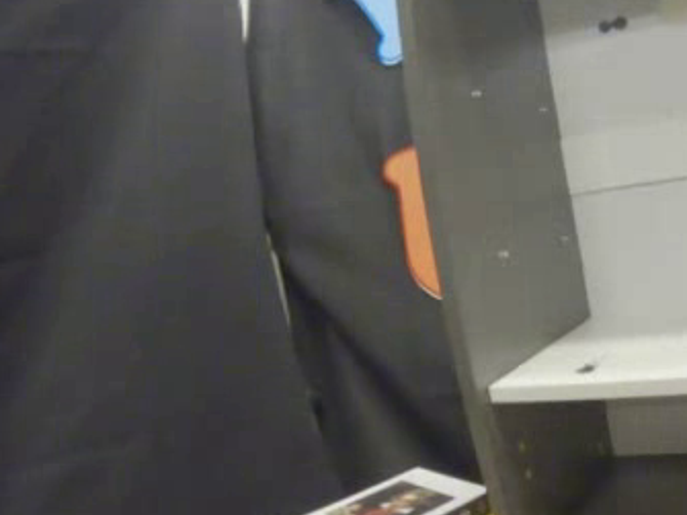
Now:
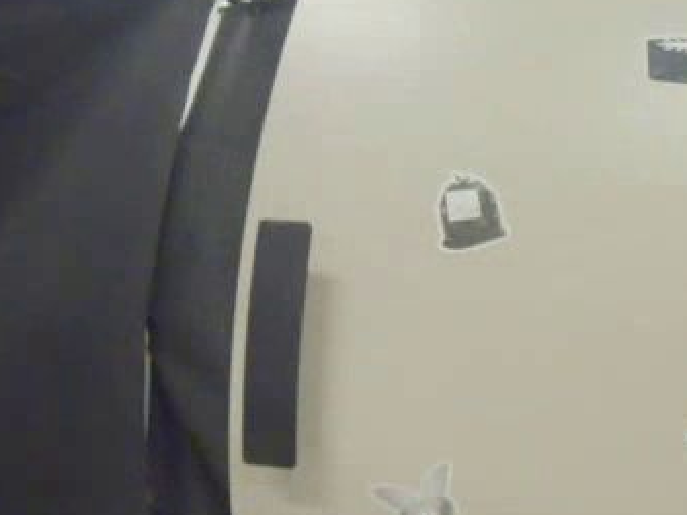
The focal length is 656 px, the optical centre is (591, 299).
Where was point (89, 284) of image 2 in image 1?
[200, 207]
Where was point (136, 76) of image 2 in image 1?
[186, 10]
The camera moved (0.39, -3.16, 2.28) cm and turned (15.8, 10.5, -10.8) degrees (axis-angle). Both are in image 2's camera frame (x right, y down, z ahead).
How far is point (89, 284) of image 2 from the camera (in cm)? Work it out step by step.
Match in image 1: (200, 207)
Lens distortion: too large to triangulate
Estimated depth ~ 77.1 cm
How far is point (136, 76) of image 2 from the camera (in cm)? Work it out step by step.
Match in image 1: (186, 10)
Lens distortion: too large to triangulate
Estimated depth ~ 83.0 cm
